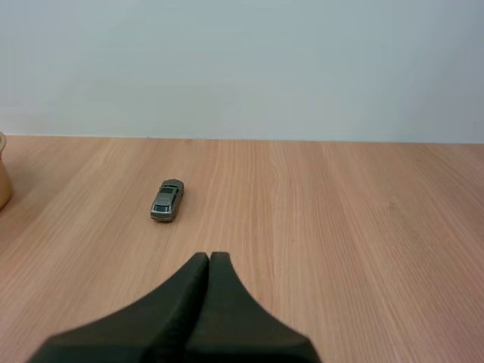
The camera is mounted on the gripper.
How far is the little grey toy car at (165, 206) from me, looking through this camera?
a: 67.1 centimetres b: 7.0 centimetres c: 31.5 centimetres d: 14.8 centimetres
c
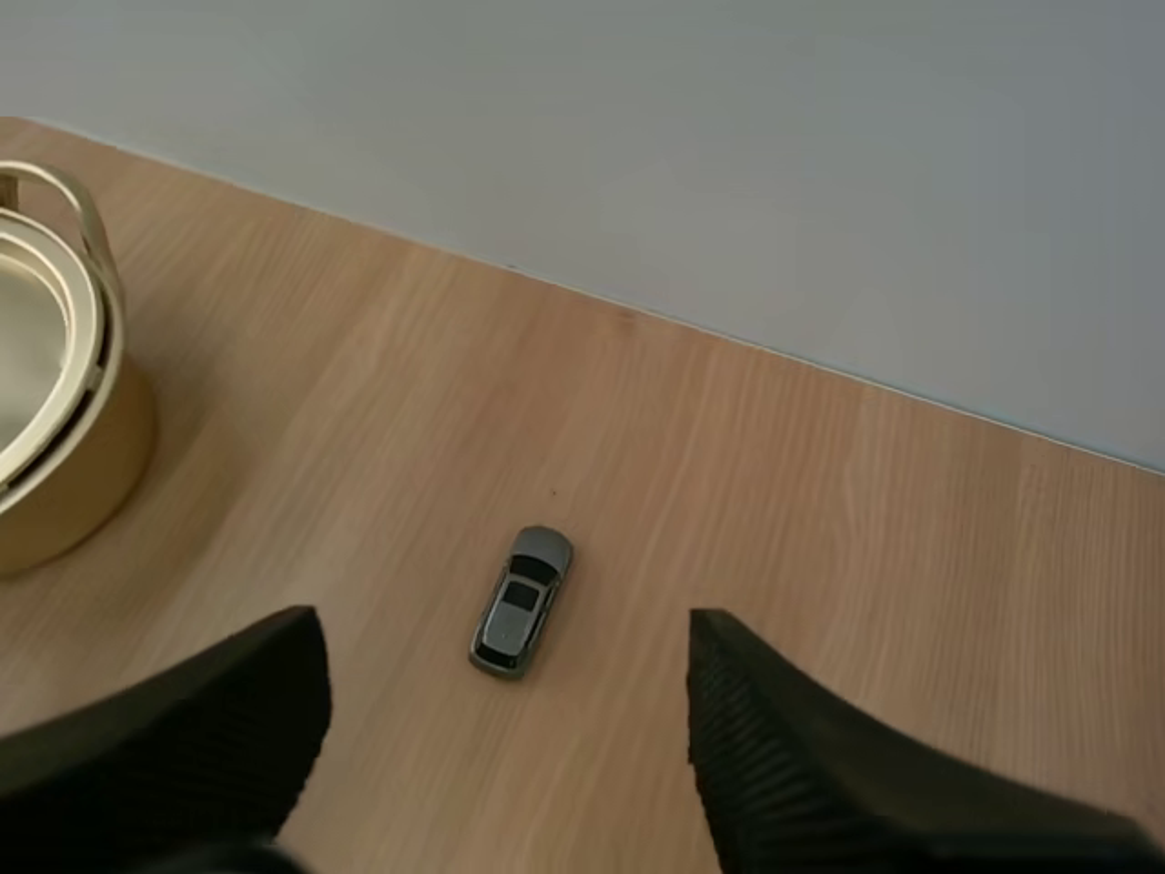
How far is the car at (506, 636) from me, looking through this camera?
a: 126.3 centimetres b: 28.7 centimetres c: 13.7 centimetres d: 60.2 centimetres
b
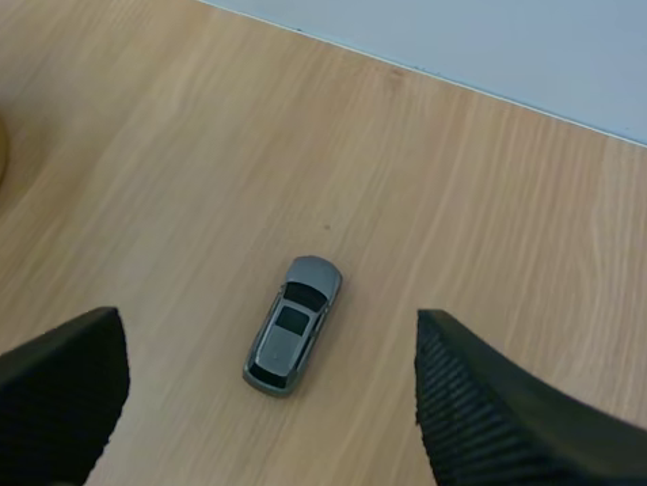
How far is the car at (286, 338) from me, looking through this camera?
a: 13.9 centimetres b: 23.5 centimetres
b
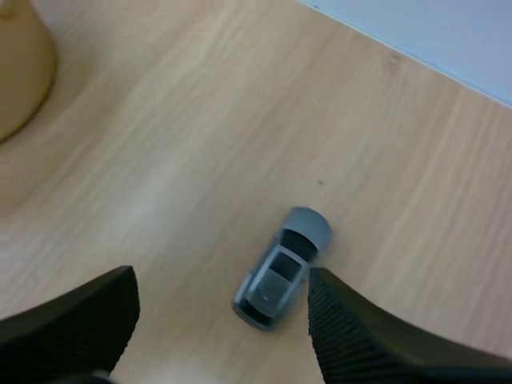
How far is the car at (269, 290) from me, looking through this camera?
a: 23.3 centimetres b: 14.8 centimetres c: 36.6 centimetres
b
